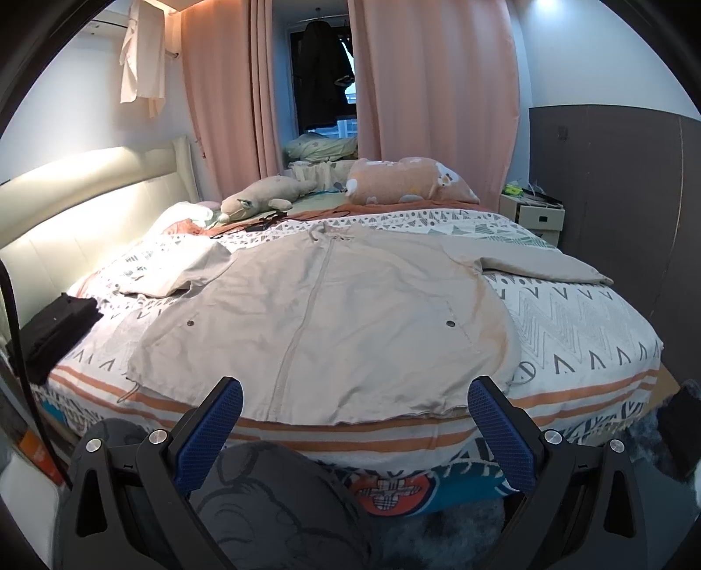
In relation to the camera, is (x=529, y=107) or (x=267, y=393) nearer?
(x=267, y=393)

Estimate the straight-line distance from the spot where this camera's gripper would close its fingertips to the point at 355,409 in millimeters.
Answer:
156

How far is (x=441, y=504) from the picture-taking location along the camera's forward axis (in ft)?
1.205

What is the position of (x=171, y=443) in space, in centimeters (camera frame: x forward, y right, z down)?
(6.1, -5.6, 4.3)

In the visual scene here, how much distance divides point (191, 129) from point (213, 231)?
1.115 meters

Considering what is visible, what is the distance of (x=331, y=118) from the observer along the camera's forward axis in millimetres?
1878

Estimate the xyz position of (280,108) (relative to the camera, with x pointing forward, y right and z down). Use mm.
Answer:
(1519, -535, -1396)

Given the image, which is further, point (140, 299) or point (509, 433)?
point (140, 299)

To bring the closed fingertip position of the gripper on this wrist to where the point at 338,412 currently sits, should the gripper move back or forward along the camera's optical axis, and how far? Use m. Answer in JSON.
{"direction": "forward", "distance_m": 0.135}

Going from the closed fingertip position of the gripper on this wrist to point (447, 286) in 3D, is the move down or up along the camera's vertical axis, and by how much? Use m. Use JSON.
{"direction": "up", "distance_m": 0.067}

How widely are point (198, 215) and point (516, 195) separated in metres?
1.952

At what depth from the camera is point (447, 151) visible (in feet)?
5.002

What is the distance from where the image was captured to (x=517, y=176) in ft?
5.216

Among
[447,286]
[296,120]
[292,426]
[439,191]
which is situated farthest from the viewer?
[296,120]

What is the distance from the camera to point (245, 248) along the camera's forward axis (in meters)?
0.838

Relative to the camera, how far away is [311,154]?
1.747 m

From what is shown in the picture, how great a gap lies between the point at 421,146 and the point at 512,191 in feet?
2.200

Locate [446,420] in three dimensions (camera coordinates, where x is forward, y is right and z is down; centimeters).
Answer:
(25.6, 9.7, 12.4)

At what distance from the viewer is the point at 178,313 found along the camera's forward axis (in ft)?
1.544

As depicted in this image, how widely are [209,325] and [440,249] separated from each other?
1.848 feet

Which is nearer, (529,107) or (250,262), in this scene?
(250,262)

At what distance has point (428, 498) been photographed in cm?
37.2

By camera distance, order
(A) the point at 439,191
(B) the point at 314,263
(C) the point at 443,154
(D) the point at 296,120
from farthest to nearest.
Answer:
1. (D) the point at 296,120
2. (C) the point at 443,154
3. (A) the point at 439,191
4. (B) the point at 314,263

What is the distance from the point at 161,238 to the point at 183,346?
877 mm

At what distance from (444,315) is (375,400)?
201mm

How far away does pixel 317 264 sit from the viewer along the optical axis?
2.091 ft

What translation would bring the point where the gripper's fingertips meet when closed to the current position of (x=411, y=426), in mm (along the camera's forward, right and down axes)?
(123, 56, 90)
